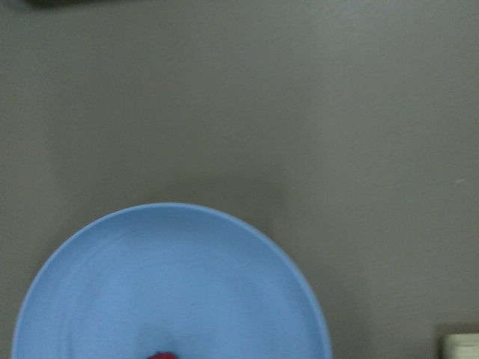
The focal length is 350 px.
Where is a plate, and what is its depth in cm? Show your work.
Position in the image: (173, 284)
Edge pixels: (34, 281), (305, 281)
Size in the image = 305 - 34 = 271 px
Real size ≈ 18.9 cm
Depth = focal length · real size / size in the image = 350 · 18.9 / 271 = 24.4 cm
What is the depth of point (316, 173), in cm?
25.4
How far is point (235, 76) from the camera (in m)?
0.261
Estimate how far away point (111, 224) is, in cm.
24.8
